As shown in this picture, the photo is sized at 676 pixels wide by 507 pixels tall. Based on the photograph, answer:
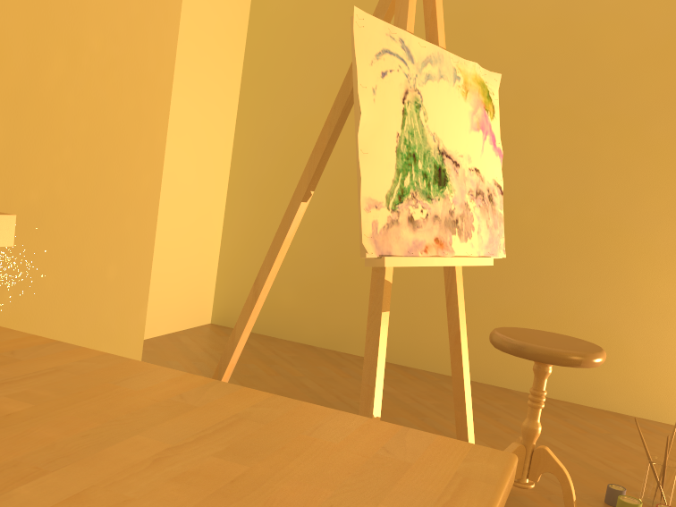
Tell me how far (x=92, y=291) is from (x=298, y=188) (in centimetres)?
180

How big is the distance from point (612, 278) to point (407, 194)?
189cm

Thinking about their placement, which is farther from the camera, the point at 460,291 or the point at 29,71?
the point at 460,291

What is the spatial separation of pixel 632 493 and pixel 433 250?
1.14 m

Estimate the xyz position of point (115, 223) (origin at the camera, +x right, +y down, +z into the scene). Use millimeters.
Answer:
(-361, -48, 1277)

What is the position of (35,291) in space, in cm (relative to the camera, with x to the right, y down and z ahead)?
(-43, 5, 112)

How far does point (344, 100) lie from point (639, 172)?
179cm

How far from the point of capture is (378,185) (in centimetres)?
237

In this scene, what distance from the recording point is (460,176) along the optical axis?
285 centimetres

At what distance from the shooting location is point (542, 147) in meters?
4.09

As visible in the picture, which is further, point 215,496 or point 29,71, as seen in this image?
point 29,71

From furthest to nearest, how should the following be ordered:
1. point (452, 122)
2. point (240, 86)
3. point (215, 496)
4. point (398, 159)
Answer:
point (240, 86), point (452, 122), point (398, 159), point (215, 496)

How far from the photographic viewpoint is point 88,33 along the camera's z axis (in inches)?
44.9

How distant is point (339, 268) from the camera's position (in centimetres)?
446

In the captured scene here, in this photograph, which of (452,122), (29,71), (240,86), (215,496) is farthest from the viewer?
(240,86)

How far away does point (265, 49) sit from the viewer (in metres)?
4.56

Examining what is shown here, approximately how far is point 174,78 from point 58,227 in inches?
116

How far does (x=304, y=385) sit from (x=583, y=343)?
1.47 m

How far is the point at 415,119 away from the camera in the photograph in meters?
2.59

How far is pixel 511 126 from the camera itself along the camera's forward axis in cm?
413

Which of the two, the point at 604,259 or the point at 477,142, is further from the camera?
the point at 604,259

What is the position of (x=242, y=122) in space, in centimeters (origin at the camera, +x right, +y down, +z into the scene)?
(-55, -76, 462)

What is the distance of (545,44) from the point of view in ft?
13.3
